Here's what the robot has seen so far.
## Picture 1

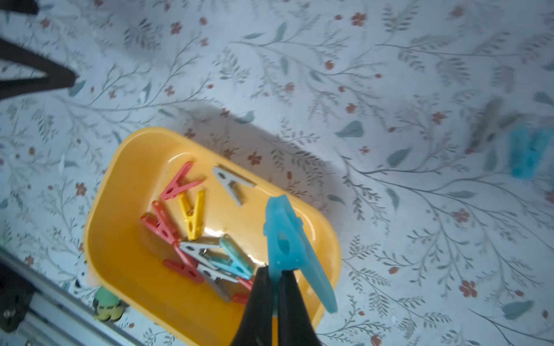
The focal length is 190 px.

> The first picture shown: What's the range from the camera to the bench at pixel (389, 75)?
Roughly 229 millimeters
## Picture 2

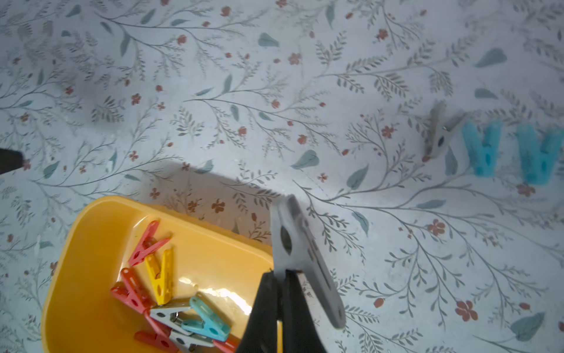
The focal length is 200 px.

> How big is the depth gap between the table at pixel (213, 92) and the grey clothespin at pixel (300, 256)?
Roughly 189 millimeters
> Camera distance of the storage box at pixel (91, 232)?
Roughly 217 millimeters
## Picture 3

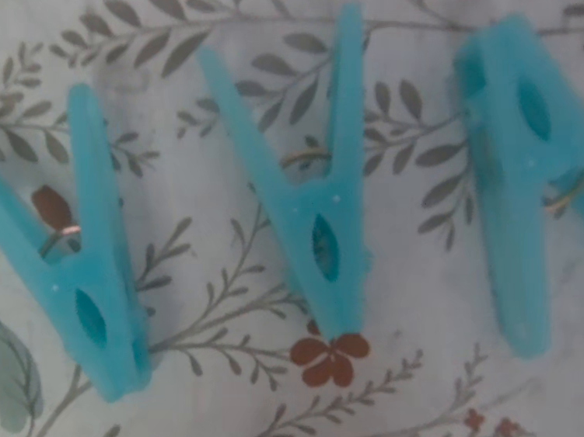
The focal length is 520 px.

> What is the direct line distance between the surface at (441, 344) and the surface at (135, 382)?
Roughly 62 millimeters
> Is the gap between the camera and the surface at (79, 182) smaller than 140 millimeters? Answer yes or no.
Yes
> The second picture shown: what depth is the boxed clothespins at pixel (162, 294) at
Roughly 230 millimeters
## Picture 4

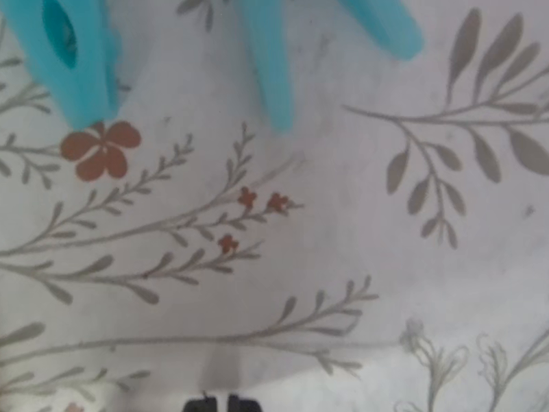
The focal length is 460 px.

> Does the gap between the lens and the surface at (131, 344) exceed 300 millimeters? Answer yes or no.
No
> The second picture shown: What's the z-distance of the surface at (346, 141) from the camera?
Roughly 233 millimeters
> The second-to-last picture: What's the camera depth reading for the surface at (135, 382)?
Roughly 93 millimeters
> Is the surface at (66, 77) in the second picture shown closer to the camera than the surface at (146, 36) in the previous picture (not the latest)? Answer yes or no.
No
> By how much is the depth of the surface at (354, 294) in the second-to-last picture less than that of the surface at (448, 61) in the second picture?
127 millimeters
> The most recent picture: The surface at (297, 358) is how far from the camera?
Roughly 110 millimeters
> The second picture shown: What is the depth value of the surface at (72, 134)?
Roughly 305 millimeters
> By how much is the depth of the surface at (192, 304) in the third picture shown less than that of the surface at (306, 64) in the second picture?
147 millimeters
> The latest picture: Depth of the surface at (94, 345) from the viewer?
Roughly 99 millimeters
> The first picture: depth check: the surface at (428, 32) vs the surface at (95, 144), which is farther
The surface at (95, 144)
